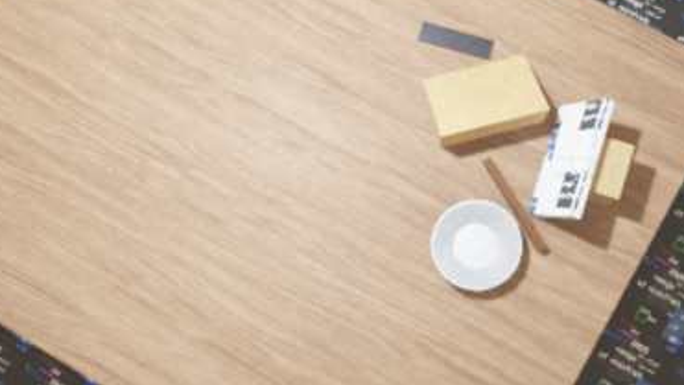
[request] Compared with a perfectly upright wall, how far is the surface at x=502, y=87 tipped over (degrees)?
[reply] 55 degrees
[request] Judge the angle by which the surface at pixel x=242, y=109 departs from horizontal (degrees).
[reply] 0 degrees
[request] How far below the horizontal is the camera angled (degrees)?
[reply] 79 degrees
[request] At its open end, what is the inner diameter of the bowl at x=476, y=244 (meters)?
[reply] 0.120 m
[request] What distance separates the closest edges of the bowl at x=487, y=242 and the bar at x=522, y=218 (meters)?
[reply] 0.016 m
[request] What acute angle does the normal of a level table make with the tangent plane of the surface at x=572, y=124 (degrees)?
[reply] 27 degrees
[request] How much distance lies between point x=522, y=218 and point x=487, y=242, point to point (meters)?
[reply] 0.060 m
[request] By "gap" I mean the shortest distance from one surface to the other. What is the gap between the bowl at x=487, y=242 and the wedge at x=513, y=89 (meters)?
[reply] 0.090 m
